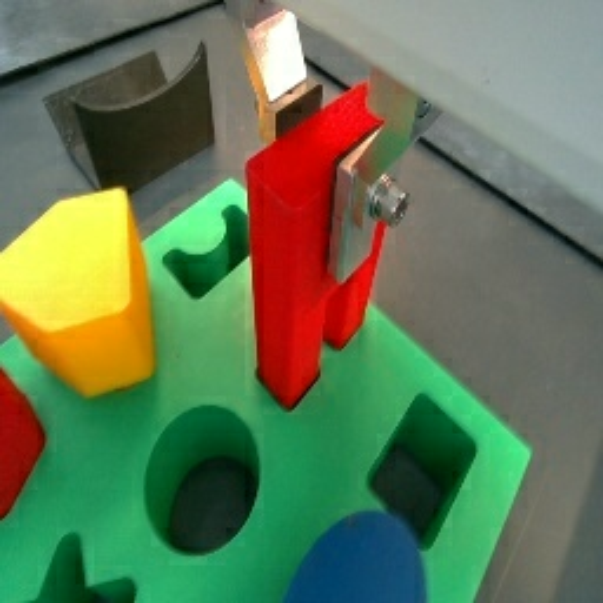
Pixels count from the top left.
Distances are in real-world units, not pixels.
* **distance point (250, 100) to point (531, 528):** 40 centimetres
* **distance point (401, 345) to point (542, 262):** 19 centimetres
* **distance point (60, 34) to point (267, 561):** 51 centimetres
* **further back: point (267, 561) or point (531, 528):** Point (531, 528)
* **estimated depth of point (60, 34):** 44 centimetres
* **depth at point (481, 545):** 16 centimetres
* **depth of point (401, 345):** 21 centimetres
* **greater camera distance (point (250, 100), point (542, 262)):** Point (250, 100)
